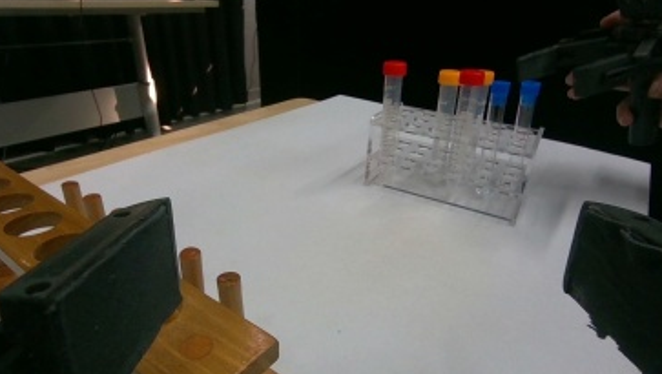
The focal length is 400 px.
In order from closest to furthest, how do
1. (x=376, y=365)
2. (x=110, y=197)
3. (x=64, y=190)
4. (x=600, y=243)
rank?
(x=600, y=243) → (x=376, y=365) → (x=64, y=190) → (x=110, y=197)

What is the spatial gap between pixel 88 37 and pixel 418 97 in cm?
154.6

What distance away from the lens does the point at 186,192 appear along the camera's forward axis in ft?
1.30

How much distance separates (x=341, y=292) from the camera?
0.27 m

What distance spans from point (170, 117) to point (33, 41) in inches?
32.31

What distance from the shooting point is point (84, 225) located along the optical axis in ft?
0.60

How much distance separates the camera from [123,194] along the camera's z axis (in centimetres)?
38.6

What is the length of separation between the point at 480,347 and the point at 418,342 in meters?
0.04

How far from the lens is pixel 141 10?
1.24m

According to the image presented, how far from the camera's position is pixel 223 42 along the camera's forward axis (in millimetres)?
2506

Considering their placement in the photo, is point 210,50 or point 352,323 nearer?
point 352,323

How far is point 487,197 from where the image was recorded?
1.210ft

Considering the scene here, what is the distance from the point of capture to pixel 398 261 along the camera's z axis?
307mm

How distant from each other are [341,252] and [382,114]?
15.8 centimetres

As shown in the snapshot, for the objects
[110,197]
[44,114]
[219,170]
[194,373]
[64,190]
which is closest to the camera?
[194,373]

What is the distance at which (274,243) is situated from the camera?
0.32m

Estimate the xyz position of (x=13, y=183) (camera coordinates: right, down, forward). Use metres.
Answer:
(-0.173, -0.002, 0.216)

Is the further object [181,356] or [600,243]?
[181,356]

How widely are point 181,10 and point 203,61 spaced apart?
1.20 m

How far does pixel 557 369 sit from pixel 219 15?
8.568 ft

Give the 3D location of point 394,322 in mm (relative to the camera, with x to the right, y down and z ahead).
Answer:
(41, 86, 250)

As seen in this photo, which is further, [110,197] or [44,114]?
[44,114]

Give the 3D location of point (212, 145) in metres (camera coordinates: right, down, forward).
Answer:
(-0.153, -0.054, 0.515)
